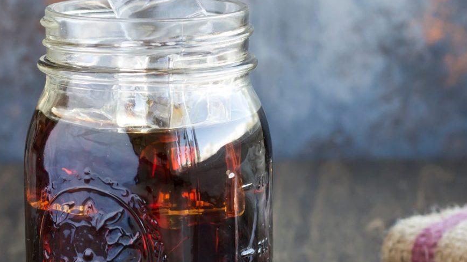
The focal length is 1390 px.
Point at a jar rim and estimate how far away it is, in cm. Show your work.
Pixel: (107, 14)
Edges: (45, 10), (246, 12)
Apparent span = sqrt((246 - 45)^2 + (12 - 10)^2) = 201 px
Physical span ≈ 6.7 cm
Depth = focal length * physical span / apparent span = 1390 * 6.7 / 201 = 46.3 cm
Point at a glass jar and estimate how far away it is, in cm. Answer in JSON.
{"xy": [148, 208], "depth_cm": 42.6}
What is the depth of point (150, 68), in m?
0.427
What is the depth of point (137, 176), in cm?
42.4
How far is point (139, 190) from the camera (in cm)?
42.5
